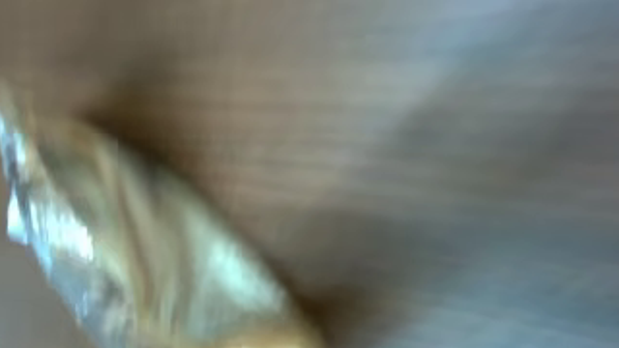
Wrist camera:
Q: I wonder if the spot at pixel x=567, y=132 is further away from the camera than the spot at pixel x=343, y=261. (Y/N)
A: N
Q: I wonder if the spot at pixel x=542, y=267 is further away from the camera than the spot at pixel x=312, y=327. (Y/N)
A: N
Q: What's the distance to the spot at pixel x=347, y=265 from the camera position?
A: Looks like 0.247 meters.
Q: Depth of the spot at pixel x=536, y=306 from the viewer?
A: 0.224 meters or so.
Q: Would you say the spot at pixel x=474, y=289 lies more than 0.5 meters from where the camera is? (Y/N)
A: N
